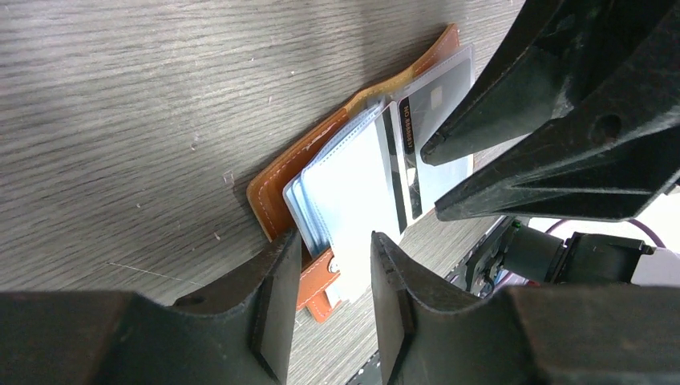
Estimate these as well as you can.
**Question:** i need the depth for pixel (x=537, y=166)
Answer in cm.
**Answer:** 12.2

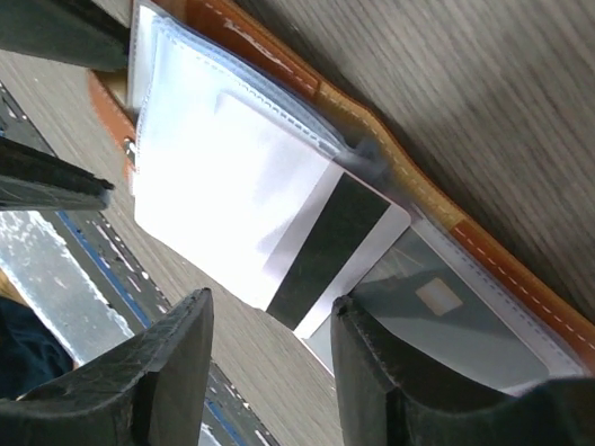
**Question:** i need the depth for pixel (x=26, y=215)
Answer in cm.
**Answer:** 39.8

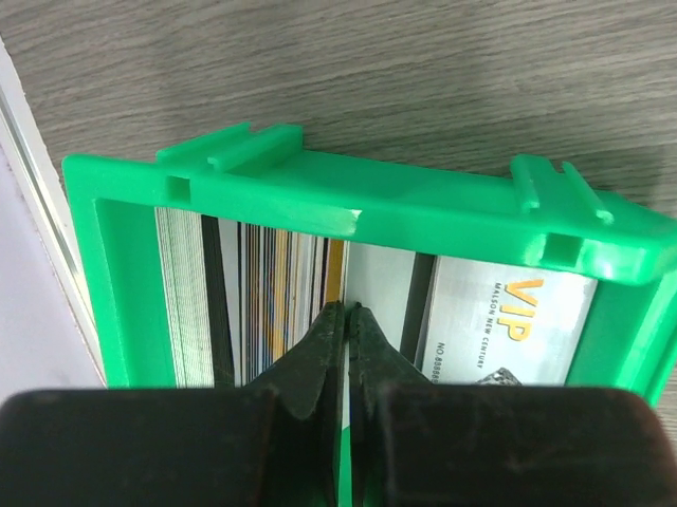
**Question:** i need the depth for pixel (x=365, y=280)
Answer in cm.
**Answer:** 16.9

